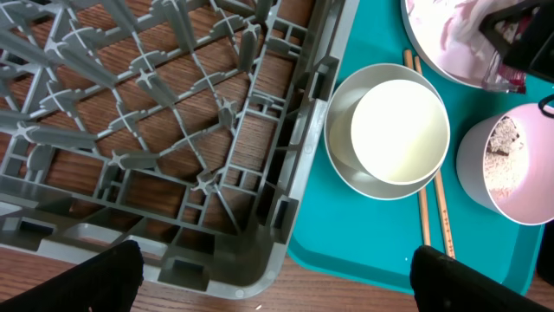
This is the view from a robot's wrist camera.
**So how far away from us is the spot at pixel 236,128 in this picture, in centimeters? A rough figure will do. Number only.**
26

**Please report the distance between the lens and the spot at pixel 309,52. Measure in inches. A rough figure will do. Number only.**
9

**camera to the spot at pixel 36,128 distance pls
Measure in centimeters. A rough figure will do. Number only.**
16

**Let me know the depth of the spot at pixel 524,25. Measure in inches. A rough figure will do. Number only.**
10

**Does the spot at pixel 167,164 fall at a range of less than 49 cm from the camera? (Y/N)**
Y.

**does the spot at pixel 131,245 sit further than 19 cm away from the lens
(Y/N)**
N.

